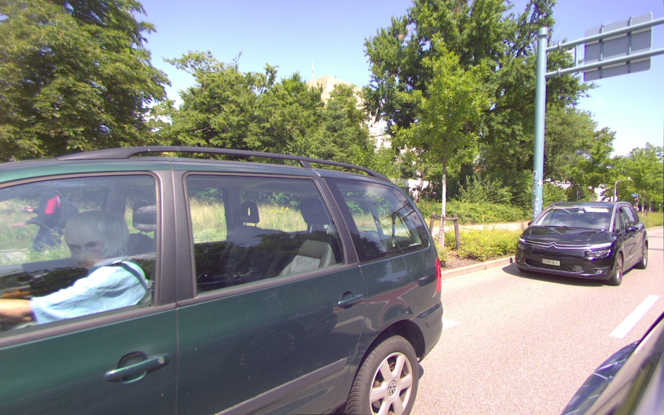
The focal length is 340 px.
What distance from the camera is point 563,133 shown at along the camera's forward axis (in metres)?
34.2

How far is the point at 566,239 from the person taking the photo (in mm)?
6715

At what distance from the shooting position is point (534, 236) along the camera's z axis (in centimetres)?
722

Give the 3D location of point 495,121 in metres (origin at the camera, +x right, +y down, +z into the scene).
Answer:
(11.12, -5.23, 22.73)

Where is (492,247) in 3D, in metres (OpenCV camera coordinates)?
(4.36, 1.13, 9.09)

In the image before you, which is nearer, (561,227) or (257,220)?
(257,220)

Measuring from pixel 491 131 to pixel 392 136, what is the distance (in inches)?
846

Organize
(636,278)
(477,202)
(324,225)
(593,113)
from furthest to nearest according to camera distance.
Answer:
(593,113), (477,202), (636,278), (324,225)

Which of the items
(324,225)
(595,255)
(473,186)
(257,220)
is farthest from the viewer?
(473,186)

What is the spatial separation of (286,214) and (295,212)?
0.23 ft

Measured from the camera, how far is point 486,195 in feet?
78.7

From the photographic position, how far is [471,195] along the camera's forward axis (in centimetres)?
2289

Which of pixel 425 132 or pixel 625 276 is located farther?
pixel 425 132

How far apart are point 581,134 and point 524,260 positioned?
114 ft

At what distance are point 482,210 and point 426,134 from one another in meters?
14.1

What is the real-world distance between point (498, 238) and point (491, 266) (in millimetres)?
1474

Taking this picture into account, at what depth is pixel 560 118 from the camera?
32439 millimetres

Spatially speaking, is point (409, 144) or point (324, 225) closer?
point (324, 225)

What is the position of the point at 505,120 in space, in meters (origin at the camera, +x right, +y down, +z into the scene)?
(12.16, -5.46, 23.52)

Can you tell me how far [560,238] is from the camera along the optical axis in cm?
676

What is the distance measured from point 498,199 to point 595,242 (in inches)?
733

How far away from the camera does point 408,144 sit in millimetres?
9030

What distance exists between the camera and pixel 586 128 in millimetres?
38968
